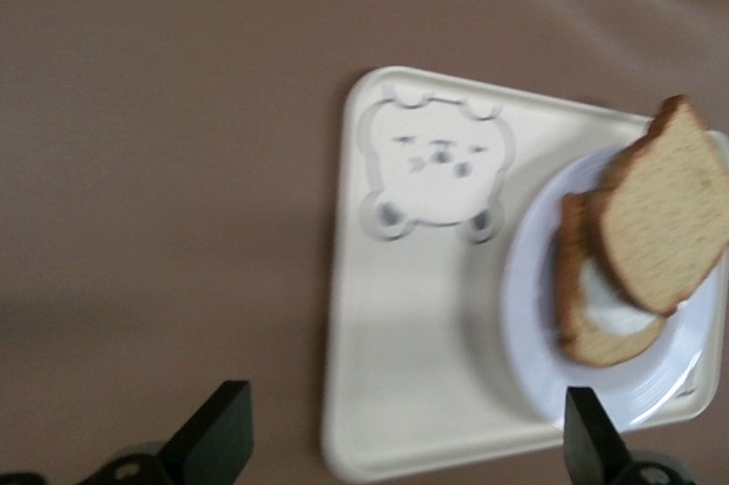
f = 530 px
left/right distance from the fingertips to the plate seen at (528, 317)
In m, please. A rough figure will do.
0.07 m right

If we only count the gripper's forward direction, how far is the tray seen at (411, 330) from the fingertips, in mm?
194 mm

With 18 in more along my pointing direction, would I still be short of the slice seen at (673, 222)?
no

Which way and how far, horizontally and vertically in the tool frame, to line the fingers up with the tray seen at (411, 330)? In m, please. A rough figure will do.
0.01 m left, then 0.03 m down

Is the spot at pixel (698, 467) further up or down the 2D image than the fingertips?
down

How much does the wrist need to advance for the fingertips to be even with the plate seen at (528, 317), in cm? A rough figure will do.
23 cm

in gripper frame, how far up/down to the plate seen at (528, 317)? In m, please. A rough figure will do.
0.04 m down

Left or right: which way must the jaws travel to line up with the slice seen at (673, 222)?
right

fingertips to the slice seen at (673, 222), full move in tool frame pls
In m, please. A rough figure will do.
0.18 m right, then 0.04 m up, then 0.22 m forward

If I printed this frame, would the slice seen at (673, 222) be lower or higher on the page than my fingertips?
higher

